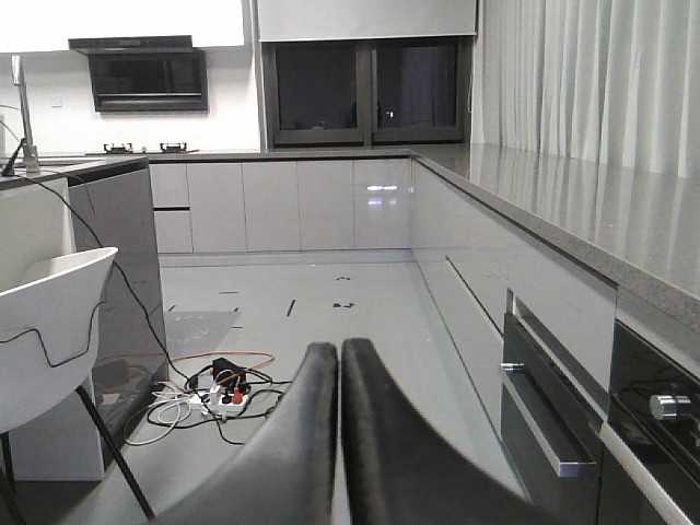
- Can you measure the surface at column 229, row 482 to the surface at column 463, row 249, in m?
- roughly 2.02 m
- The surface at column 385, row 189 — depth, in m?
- roughly 3.87 m
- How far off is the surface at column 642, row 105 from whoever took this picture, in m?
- roughly 1.98 m
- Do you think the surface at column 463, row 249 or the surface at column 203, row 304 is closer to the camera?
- the surface at column 463, row 249
